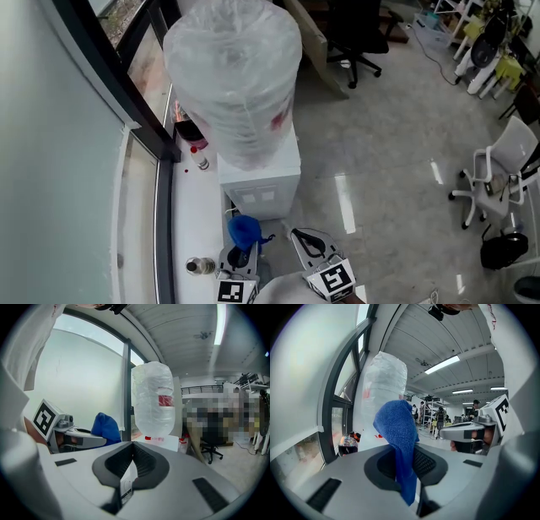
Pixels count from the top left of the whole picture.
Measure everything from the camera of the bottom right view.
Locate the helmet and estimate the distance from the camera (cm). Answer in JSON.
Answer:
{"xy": [348, 442], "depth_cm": 53.4}

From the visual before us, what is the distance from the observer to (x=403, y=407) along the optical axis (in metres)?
0.095

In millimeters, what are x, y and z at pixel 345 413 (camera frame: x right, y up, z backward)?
(-1242, -40, -1063)

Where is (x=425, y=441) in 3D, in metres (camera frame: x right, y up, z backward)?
(0.792, -1.180, -2.330)

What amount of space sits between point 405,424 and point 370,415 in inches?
9.85

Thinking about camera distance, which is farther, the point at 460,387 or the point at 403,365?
the point at 460,387

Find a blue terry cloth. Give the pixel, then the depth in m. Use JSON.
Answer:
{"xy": [397, 424], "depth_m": 0.088}

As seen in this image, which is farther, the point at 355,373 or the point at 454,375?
the point at 454,375

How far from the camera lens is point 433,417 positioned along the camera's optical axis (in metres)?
3.678

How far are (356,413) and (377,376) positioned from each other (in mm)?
1315

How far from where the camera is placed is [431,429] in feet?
11.577

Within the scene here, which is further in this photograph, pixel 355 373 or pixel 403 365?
pixel 355 373

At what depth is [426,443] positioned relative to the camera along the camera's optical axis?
2122 mm

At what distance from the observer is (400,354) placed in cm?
164.6

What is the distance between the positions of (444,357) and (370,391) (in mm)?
2466

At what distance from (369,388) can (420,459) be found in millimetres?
322

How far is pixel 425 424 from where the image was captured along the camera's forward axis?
153.20 inches

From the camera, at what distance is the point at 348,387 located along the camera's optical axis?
1035 mm

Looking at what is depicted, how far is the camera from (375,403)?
0.264 metres
